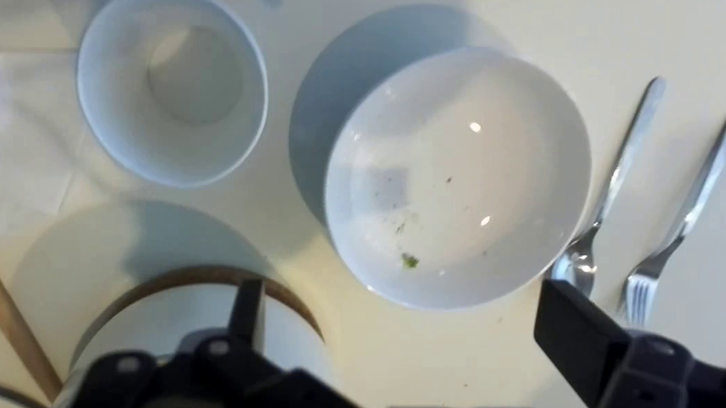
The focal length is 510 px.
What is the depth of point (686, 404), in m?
0.090
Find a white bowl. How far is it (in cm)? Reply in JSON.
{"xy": [461, 163], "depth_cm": 37.2}
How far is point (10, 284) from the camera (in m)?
0.372
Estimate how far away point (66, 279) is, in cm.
37.6
